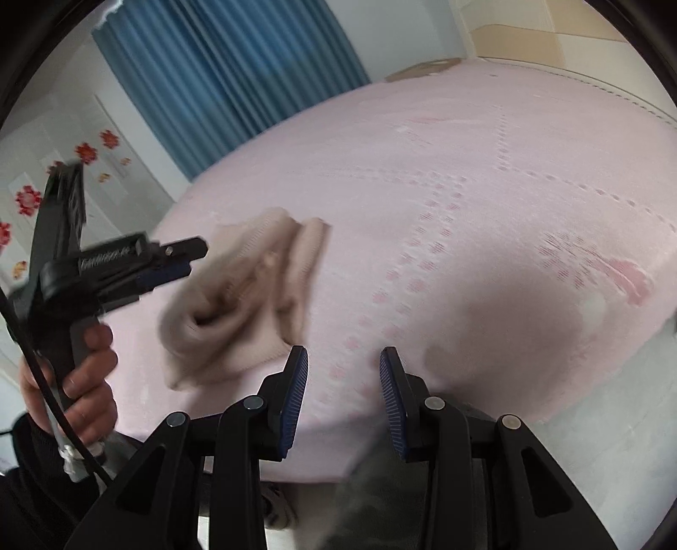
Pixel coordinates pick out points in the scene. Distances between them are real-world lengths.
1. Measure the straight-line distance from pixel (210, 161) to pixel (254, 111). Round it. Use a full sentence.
From pixel (210, 161) to pixel (254, 111) it is 62 centimetres.
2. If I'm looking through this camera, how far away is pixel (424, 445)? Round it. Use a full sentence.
In this image, the depth of pixel (424, 445) is roughly 6 centimetres.
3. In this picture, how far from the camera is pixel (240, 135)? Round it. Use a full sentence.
Pixel (240, 135) sits 184 centimetres from the camera.
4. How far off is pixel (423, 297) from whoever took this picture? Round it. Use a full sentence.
Pixel (423, 297) is at a depth of 22 centimetres.
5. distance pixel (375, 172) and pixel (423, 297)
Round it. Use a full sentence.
The segment joining pixel (375, 172) and pixel (423, 297) has a length of 27 centimetres.
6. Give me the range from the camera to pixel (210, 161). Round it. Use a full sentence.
The camera's distance to pixel (210, 161) comes out to 195 centimetres.
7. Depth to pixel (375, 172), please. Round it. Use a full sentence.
Along the camera's viewing axis, pixel (375, 172) is 40 centimetres out.
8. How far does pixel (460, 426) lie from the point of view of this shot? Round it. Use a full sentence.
The z-distance from the camera to pixel (460, 426) is 6 centimetres.
